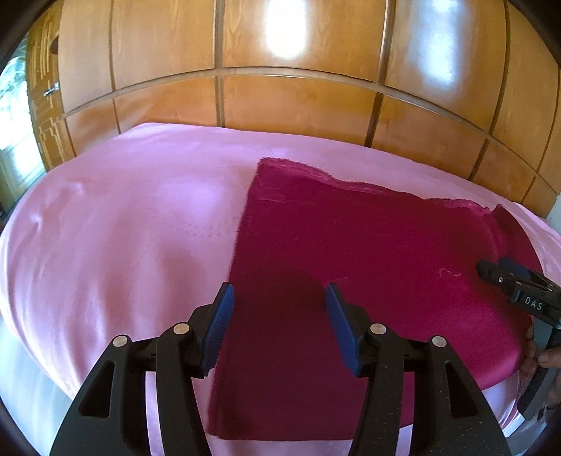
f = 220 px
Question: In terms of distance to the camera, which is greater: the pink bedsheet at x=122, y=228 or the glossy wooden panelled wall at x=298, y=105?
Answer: The glossy wooden panelled wall.

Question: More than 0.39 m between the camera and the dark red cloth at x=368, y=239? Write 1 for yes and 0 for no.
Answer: 0

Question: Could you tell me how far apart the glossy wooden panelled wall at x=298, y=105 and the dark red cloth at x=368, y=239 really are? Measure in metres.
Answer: ~0.455 m.

